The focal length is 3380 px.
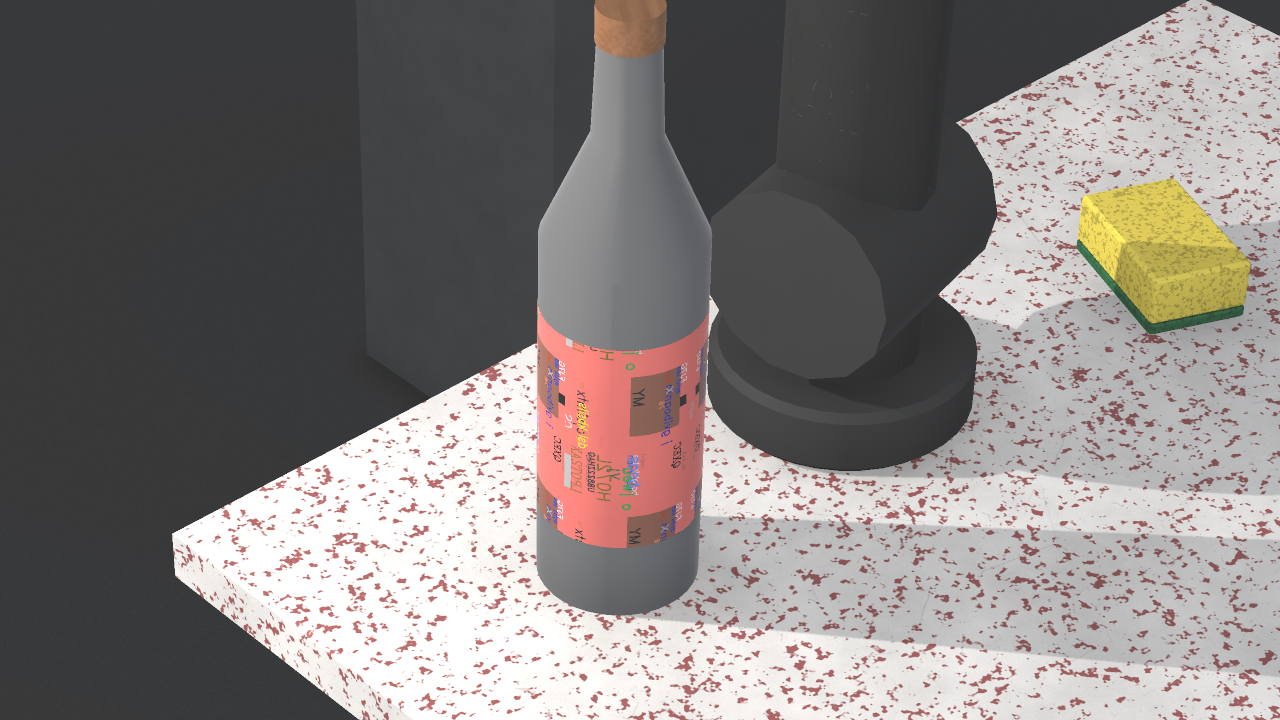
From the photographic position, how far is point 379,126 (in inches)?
121.47

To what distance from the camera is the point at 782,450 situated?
1.64 metres

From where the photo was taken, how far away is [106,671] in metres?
2.89

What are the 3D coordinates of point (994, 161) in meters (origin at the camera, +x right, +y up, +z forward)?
(0.197, 0.110, 1.876)

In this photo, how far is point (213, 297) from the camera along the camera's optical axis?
334.0 centimetres

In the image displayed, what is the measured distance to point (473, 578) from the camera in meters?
1.57

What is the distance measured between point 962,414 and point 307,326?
5.608 feet

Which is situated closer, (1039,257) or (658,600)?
(658,600)

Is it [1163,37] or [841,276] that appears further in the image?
[1163,37]

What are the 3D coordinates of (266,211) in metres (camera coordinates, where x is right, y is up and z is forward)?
(-0.383, 0.152, 3.465)

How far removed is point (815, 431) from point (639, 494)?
145mm

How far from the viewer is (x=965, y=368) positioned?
1.66 m

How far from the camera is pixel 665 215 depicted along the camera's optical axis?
1.45 m

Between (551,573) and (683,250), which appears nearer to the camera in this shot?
(683,250)

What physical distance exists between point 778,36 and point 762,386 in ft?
7.10

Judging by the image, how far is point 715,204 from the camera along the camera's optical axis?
349.5 centimetres

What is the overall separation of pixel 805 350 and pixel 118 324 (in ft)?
5.84
